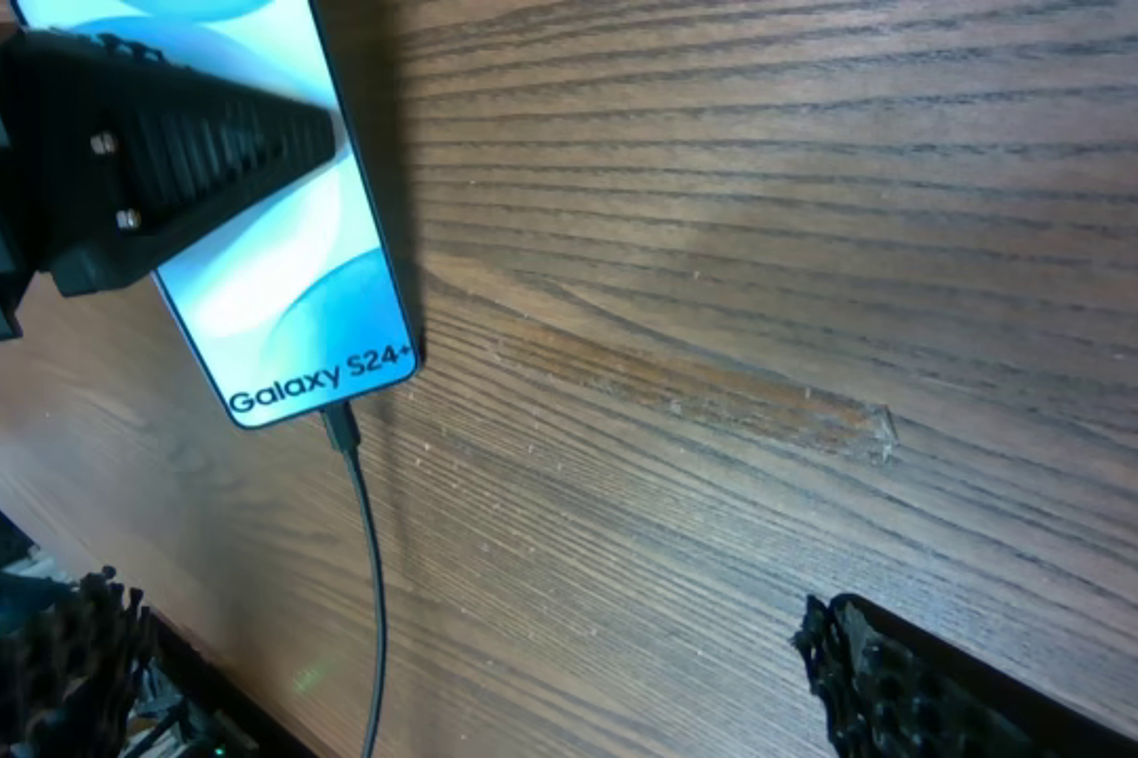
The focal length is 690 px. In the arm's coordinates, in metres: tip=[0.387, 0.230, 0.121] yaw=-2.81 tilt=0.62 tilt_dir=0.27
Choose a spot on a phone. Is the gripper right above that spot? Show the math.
Phone: pixel (281, 293)
Going straight down, the gripper lands at: (758, 356)
Offset right in the image: about -0.151 m
Offset up in the image: about 0.003 m
Image right, in the arm's axes = (cos(yaw), sin(yaw)) = (cos(-2.81), sin(-2.81)) = (-0.946, -0.326)
Image up, in the arm's axes = (-sin(yaw), cos(yaw)) = (0.326, -0.946)
Move = offset right * image right + offset up * image up = -0.151 * (-0.946, -0.326) + 0.003 * (0.326, -0.946) = (0.144, 0.046) m
New position = tip + move = (0.387, 0.230) + (0.144, 0.046) = (0.531, 0.276) m
Distance to move = sqrt(0.144^2 + 0.046^2) = 0.151 m
Lined up (within 0.02 m)? 0.151 >= 0.02, so no
